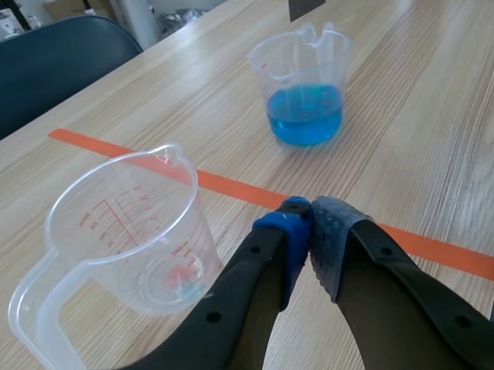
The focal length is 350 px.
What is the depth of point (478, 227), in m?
0.26
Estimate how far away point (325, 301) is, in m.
0.24
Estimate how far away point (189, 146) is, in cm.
39.3
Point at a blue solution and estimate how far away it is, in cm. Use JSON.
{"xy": [304, 112], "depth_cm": 32.3}
